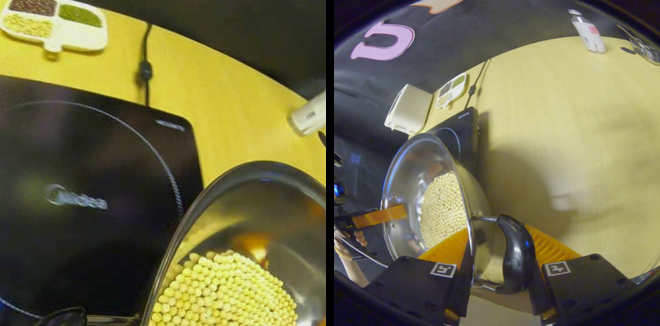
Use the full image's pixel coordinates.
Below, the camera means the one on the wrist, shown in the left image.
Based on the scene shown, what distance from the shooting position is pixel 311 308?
8.98 inches

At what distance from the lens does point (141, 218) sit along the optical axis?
0.853ft

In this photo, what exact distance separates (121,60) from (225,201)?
0.343 meters

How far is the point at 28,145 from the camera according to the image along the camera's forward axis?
24.4 cm

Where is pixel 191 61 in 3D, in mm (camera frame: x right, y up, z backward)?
(62, 213, -555)

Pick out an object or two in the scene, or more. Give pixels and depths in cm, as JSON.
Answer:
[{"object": "flat black induction cooktop", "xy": [34, 194], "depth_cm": 22.4}, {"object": "divided snack dish", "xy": [53, 21], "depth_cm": 41.2}, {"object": "shiny steel pot", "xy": [307, 253], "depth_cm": 23.3}]

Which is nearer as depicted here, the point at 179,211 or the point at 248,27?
the point at 179,211

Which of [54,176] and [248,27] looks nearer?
[54,176]

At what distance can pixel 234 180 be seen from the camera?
0.170 metres

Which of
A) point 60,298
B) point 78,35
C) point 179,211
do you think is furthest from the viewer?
point 78,35

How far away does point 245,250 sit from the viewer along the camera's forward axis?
0.222 meters

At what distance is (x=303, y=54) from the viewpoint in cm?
61.4

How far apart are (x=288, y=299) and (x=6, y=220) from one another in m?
0.239

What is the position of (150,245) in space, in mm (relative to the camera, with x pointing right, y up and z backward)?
(-9, -76, -251)

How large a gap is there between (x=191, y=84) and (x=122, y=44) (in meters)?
0.131

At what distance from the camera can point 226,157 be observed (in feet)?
1.498

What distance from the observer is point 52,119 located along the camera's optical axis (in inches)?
10.58

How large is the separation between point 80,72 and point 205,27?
318 mm
